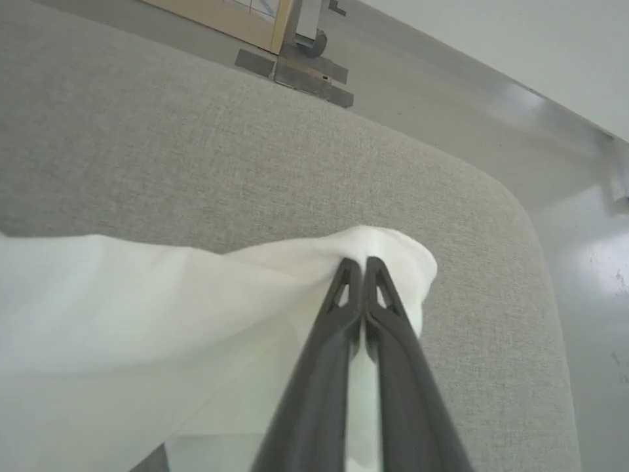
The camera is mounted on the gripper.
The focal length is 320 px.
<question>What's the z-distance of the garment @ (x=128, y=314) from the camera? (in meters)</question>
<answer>about 0.119 m</answer>
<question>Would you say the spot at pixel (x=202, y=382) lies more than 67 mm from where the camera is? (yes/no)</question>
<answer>yes</answer>
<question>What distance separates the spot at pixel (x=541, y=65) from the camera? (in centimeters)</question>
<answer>about 74.0 cm</answer>
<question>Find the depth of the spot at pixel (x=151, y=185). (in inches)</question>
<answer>about 5.8 in</answer>
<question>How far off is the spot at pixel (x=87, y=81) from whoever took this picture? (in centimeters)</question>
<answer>about 15.8 cm</answer>
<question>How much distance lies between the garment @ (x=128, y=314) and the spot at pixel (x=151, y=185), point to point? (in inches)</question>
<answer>about 2.3 in</answer>
